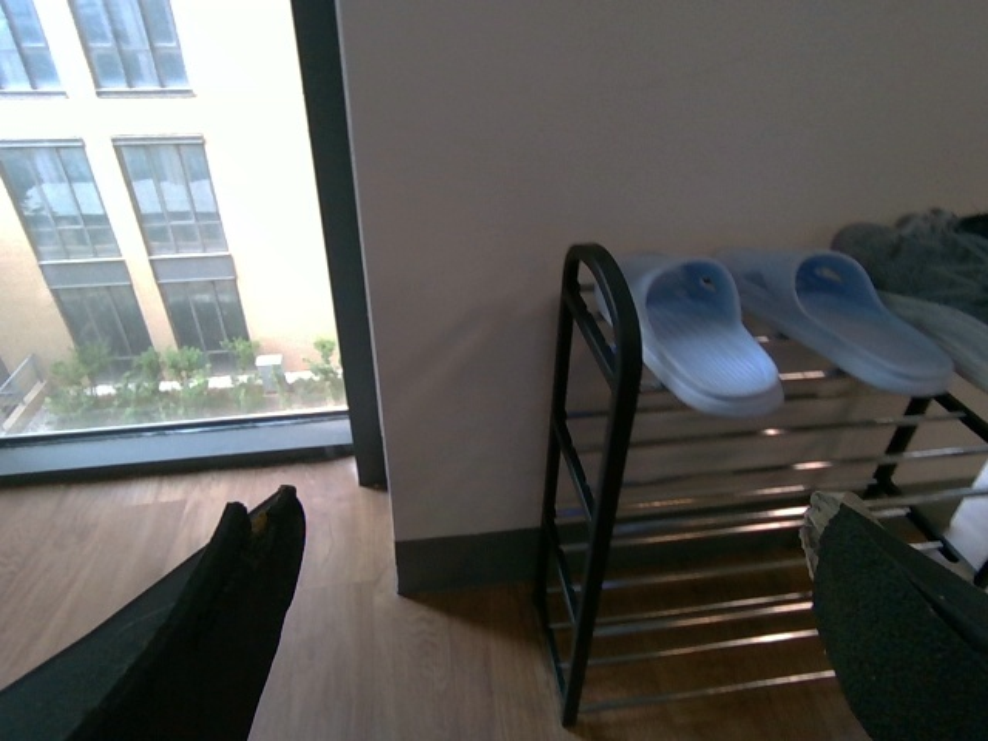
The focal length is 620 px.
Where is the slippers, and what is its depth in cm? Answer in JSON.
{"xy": [814, 321], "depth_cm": 50.1}
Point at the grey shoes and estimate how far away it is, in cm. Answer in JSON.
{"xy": [927, 264], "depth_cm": 51.5}
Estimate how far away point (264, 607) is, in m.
0.08
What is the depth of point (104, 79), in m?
0.78
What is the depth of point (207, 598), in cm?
7.3
